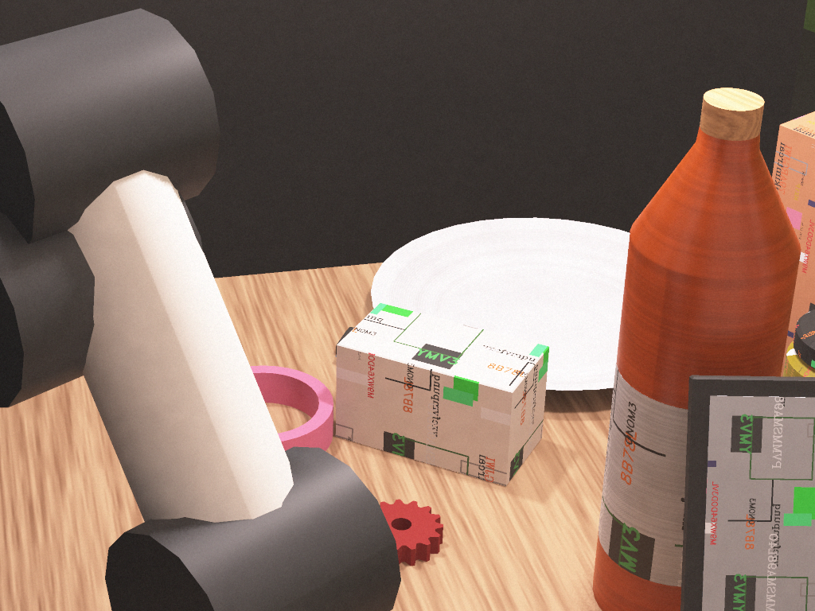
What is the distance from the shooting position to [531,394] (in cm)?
107.6

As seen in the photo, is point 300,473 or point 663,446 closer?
point 300,473

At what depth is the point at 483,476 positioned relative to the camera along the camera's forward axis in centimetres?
107.7

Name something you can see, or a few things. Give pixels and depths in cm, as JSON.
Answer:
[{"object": "bottle", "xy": [684, 327], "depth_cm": 85.1}]

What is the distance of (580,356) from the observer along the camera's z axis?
1.211m

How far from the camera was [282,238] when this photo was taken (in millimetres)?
1633

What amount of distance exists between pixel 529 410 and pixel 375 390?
0.330ft

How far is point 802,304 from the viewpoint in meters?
1.098

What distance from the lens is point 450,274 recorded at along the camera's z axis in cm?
130.5

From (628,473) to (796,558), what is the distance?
115 mm

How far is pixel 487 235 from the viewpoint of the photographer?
1347mm

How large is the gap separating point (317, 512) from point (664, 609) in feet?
1.104

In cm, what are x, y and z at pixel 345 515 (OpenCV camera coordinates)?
(-2.5, 8.4, 66.8)

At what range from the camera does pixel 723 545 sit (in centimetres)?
82.7

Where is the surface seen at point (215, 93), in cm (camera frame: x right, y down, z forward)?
(-17.7, -19.5, 154.3)

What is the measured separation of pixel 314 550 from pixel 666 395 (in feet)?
0.922

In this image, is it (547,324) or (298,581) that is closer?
(298,581)
